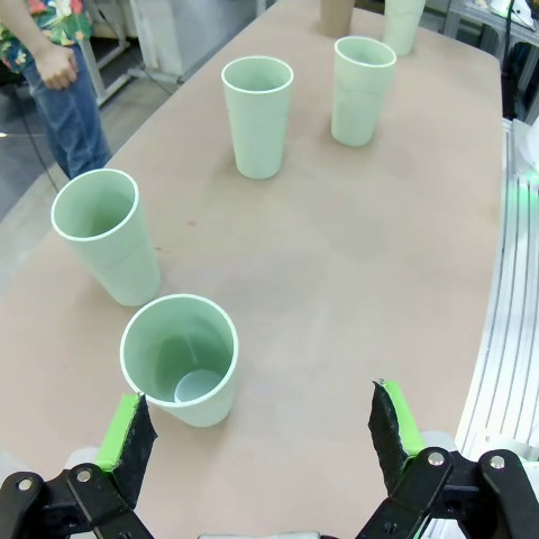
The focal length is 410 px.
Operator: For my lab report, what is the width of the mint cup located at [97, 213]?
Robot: 75 mm
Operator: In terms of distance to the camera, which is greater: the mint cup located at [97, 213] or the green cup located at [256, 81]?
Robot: the green cup
